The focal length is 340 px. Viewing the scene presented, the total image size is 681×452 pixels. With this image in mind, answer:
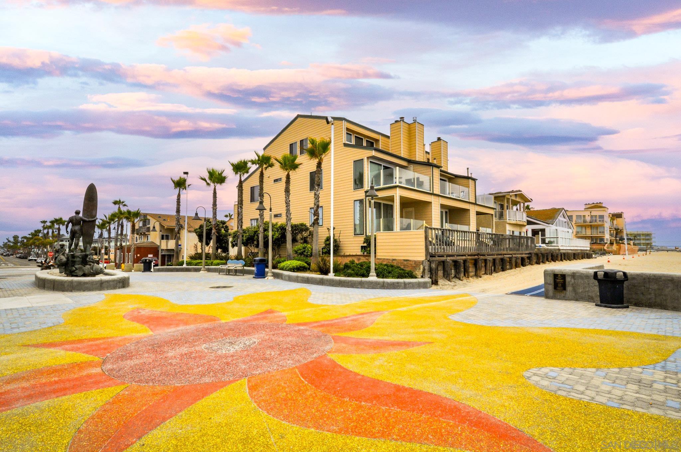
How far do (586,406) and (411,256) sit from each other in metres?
15.5

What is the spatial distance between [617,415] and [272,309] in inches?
339

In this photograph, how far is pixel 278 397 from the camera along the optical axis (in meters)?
4.27

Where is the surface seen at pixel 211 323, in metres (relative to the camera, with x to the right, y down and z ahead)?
(-3.28, 2.47, 8.56)

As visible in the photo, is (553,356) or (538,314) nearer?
(553,356)

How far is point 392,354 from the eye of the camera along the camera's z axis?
5988mm

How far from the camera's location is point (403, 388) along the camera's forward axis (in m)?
4.52

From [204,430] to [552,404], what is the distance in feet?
13.1

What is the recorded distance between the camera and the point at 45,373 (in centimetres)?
510

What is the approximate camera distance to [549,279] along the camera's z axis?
1272 cm

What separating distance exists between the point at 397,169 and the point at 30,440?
21973mm

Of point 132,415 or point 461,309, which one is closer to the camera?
point 132,415

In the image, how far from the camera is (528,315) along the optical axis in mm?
9617

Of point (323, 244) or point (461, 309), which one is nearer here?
point (461, 309)

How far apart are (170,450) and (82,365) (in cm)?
345

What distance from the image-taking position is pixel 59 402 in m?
4.15

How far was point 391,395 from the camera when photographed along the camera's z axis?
14.2 feet

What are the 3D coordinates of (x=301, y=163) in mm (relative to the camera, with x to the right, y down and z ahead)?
(-3659, -5852, 31281)

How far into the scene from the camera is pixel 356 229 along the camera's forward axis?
25.8m

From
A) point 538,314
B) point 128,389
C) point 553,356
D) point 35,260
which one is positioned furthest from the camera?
point 35,260

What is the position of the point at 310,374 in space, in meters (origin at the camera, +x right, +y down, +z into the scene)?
(-0.45, 2.22, 5.04)

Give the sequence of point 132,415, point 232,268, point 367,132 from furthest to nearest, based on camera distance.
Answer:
point 367,132, point 232,268, point 132,415

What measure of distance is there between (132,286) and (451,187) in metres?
24.1
